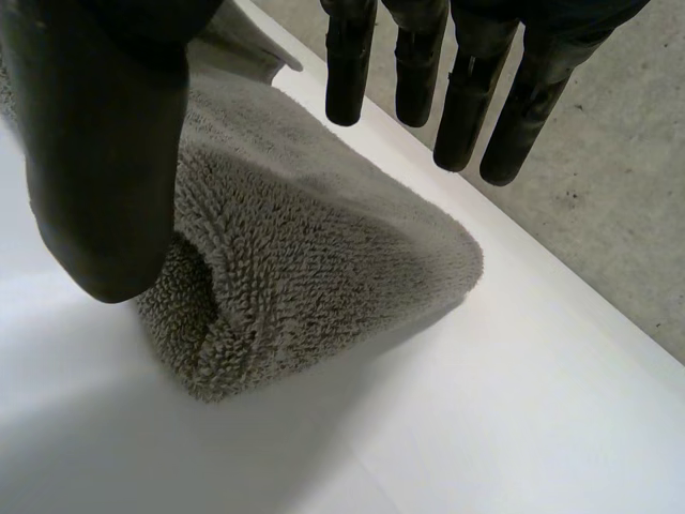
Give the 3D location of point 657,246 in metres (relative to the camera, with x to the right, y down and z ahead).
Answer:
(0.404, -0.008, 0.528)

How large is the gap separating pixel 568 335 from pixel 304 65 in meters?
0.51

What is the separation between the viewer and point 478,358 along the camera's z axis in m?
0.24

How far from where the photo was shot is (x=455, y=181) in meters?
0.60

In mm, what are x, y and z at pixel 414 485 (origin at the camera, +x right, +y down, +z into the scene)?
(28, 85, 153)

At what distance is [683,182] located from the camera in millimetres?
506

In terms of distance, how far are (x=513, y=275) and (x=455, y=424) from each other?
0.847 ft

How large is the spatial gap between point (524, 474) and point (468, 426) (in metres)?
0.03

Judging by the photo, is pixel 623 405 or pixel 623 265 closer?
pixel 623 405

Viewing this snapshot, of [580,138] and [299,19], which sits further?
[299,19]

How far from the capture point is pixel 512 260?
1.494ft

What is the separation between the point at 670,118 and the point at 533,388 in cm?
45.2

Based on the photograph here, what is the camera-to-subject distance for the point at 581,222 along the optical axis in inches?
22.52

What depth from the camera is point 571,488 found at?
20.1 centimetres

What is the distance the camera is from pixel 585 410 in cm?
27.1

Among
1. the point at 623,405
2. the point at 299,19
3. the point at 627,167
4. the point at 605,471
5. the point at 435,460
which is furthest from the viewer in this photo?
the point at 299,19

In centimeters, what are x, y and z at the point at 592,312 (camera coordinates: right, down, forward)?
(28.9, 6.7, 47.7)

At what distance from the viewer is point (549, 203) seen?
23.32 inches

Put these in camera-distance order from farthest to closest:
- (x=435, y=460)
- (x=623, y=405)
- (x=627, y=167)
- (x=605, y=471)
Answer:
(x=627, y=167), (x=623, y=405), (x=605, y=471), (x=435, y=460)

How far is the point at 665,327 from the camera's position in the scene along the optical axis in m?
0.54

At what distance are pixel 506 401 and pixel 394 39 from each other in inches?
24.88

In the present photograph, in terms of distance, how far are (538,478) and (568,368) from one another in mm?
136

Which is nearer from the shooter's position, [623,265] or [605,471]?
[605,471]
